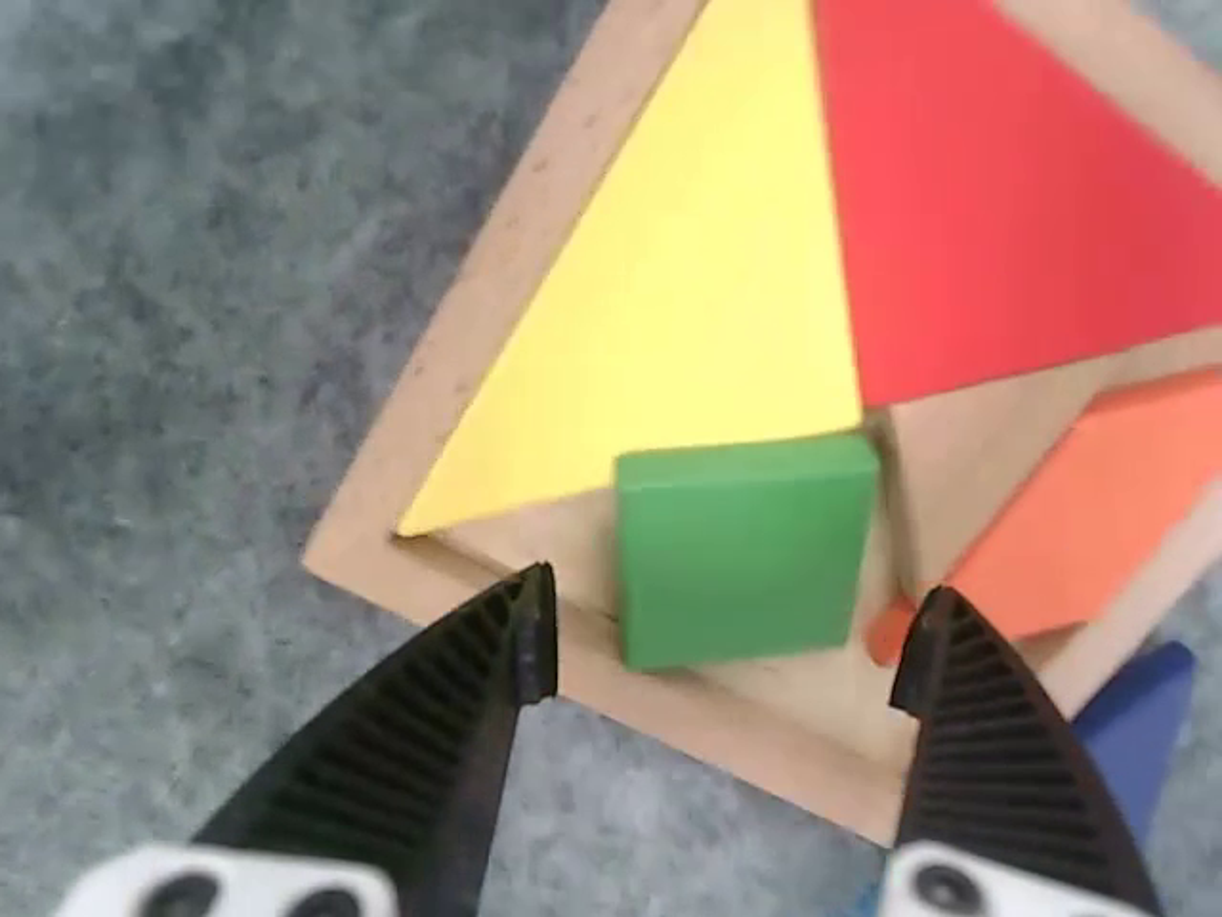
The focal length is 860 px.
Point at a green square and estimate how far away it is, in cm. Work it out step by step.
Pixel: (747, 543)
Opposite edges: (618, 564), (867, 539)
Apparent size = √((867 - 618)² + (564 - 539)²) = 250 px
True size ≈ 3.6 cm
Distance = focal length · true size / apparent size = 860 · 3.6 / 250 = 12.4 cm
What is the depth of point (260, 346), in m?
0.123
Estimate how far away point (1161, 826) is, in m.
0.162
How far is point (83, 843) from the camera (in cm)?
15.0
